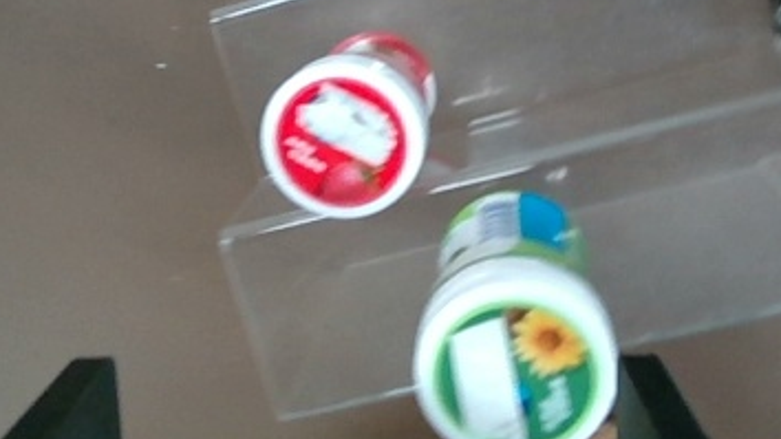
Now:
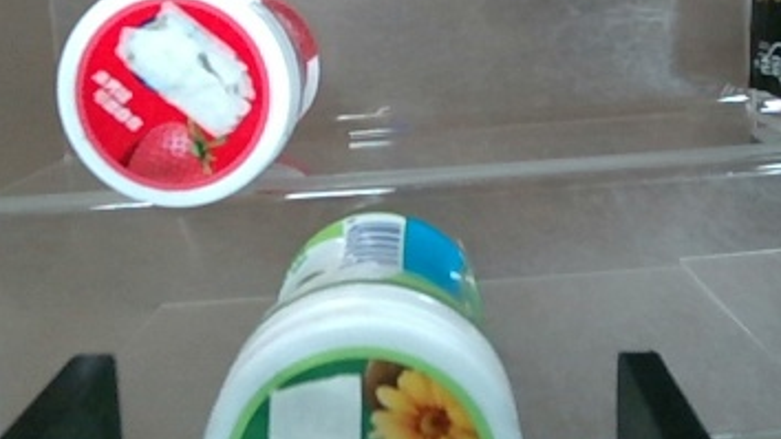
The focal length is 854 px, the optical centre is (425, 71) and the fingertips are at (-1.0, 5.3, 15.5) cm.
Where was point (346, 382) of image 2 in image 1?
[493, 323]
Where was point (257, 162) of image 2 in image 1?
[407, 177]
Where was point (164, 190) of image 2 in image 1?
[349, 207]
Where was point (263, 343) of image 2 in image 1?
[438, 306]
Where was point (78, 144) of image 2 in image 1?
[285, 188]
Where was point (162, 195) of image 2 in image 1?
[348, 210]
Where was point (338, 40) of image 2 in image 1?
[444, 54]
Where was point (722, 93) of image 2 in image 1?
[754, 39]
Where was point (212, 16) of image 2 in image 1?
[356, 86]
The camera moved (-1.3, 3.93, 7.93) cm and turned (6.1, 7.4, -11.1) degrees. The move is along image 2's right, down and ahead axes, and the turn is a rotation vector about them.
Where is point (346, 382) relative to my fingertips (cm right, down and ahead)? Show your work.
Match in image 1: (493, 323)
Lens distortion: small
Corrected for the turn = (493, 323) rotated by (-6.1, -7.4, 11.1) degrees = (323, 424)
Parallax in y = 424 − 382 = 42 px
Pixels from centre = 424 − 71 = 353 px
Depth = (focal length × move down − pixels from centre × move ahead) ÷ parallax = (854 × 3.93 − 353 × 7.93) ÷ 42 = (3356.22 − 2799.29) ÷ 42 = 556.93 ÷ 42 = 13.3 cm
Right of the camera = (x − centre x) × depth ÷ focal length = (346 − 425) × 13.3 ÷ 854 = -1.2 cm
Down from the camera = (y − centre y) × depth ÷ focal length = (382 − 71) × 13.3 ÷ 854 = 4.8 cm
From the fingertips = (right, down, depth) − fingertips = (-1.2, 4.8, 13.3) − (-1.0, 5.3, 15.5) = (-0.2, -0.5, -2.2) cm
Would closing now pinch that exact spot? yes
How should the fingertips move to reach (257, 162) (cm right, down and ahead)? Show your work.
Match in image 1: (407, 177)
Lens distortion: small
Corrected for the turn = (407, 177) rotated by (-6.1, -7.4, 11.1) degrees = (265, 256)
Parallax in y = 256 − 162 = 94 px
Pixels from centre = 256 − 71 = 185 px
Depth = (focal length × move down − pixels from centre × move ahead) ÷ parallax = (854 × 3.93 − 185 × 7.93) ÷ 94 = (3356.22 − 1467.05) ÷ 94 = 1889.17 ÷ 94 = 20.1 cm
Right of the camera = (x − centre x) × depth ÷ focal length = (257 − 425) × 20.1 ÷ 854 = -4.0 cm
Down from the camera = (y − centre y) × depth ÷ focal length = (162 − 71) × 20.1 ÷ 854 = 2.1 cm
From the fingertips = (right, down, depth) − fingertips = (-4.0, 2.1, 20.1) − (-1.0, 5.3, 15.5) = (-3.0, -3.2, 4.6) cm
Would closing now pinch that exact spot? no
